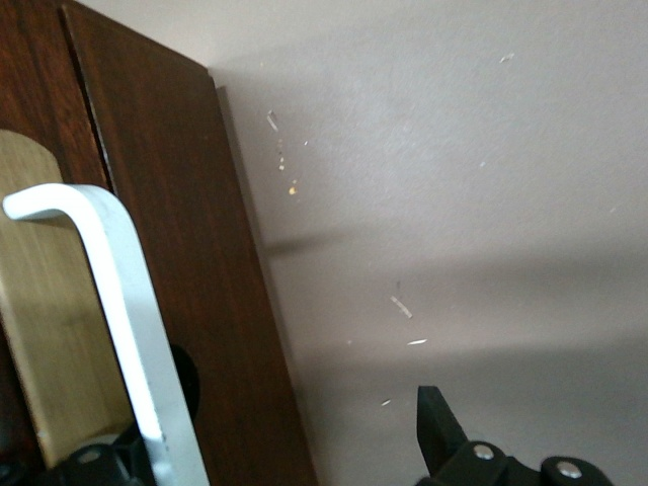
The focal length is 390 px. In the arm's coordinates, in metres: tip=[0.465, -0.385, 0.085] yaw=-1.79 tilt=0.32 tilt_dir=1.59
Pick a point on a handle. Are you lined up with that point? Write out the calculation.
Handle: at (117, 304)
Spot straight below the gripper: (355, 321)
Offset right in the image ≈ -0.034 m
Offset up in the image ≈ 0.054 m
Image right, in the arm's axes = (cos(yaw), sin(yaw)) = (cos(-1.79), sin(-1.79)) = (-0.217, -0.976)
Image up, in the arm's axes = (-sin(yaw), cos(yaw)) = (0.976, -0.217)
Move = offset right * image right + offset up * image up = -0.034 * (-0.217, -0.976) + 0.054 * (0.976, -0.217) = (0.060, 0.021) m
Goal = tip + move = (0.465, -0.385) + (0.060, 0.021) = (0.525, -0.364) m
Distance to move = sqrt(0.060^2 + 0.021^2) = 0.064 m
Lined up (within 0.02 m)? 0.064 >= 0.02, so no
